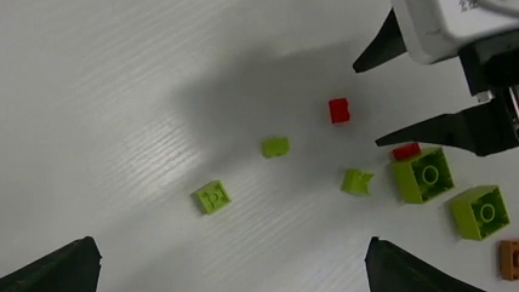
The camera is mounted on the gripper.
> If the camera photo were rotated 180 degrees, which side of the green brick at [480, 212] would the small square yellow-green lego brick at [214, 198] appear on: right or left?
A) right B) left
A
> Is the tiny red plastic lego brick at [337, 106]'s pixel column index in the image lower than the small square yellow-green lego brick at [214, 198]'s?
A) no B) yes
A
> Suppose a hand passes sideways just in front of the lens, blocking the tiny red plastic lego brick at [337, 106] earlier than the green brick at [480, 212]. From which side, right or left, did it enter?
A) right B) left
B
